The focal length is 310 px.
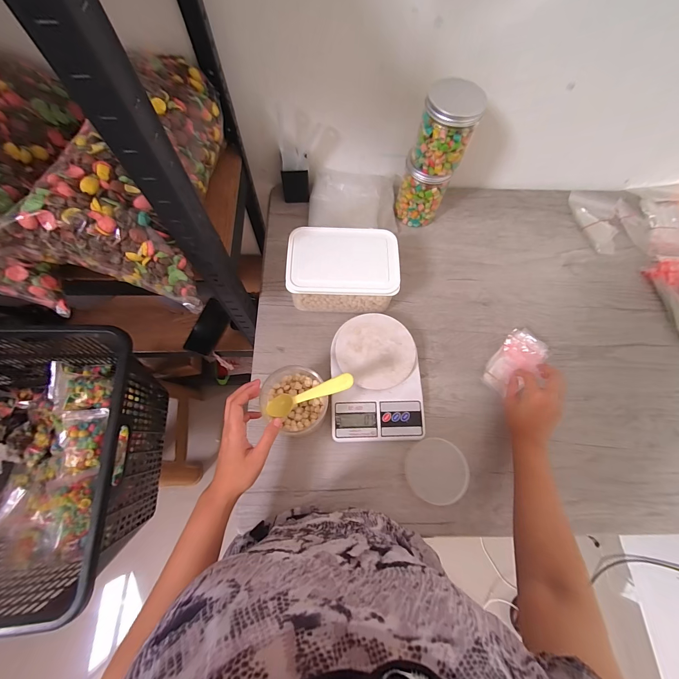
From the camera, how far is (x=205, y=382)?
120.3 centimetres

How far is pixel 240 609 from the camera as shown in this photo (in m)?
0.192

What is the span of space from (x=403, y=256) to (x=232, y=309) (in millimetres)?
360

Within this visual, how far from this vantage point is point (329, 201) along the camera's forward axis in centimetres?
64.1

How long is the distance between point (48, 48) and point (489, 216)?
0.713 meters

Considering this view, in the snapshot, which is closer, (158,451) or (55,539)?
(55,539)

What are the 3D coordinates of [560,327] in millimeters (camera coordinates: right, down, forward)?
(422, -24, 585)

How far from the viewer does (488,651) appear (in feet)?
0.634

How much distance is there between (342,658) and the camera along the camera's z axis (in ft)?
0.584

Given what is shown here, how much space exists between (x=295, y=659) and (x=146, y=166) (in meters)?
0.409

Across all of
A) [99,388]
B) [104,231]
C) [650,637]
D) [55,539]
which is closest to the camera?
[104,231]

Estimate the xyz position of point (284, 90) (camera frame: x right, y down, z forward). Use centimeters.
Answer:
(-9.7, -44.3, 54.4)

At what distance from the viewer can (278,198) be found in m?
0.691

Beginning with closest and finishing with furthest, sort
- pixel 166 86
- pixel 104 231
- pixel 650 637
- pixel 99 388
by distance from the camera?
pixel 104 231
pixel 166 86
pixel 99 388
pixel 650 637

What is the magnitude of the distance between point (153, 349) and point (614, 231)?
3.707 ft

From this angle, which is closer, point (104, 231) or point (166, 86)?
point (104, 231)

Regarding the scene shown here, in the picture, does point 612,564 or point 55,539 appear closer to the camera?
point 55,539

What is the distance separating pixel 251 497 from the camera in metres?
0.463

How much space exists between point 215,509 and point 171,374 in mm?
923

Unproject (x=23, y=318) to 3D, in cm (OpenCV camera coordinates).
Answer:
(-88.4, -6.0, 85.4)

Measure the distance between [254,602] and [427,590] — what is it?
0.119m

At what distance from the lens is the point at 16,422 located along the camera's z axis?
732 millimetres

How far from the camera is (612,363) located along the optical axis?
1.788 ft
